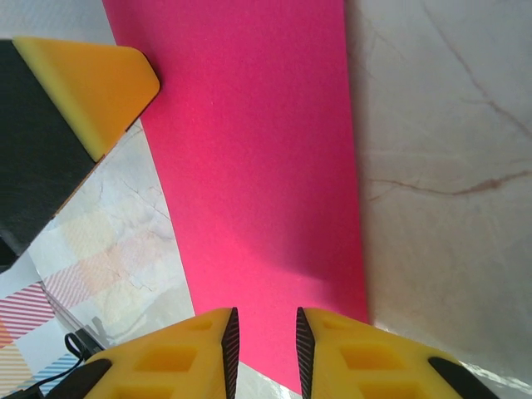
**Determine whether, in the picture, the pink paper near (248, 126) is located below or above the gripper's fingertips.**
above

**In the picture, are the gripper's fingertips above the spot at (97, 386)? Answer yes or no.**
yes

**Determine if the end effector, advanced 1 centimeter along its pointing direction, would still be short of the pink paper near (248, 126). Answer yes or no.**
yes

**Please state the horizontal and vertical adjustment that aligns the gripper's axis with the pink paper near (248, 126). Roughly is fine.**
1 centimeter left, 5 centimeters up

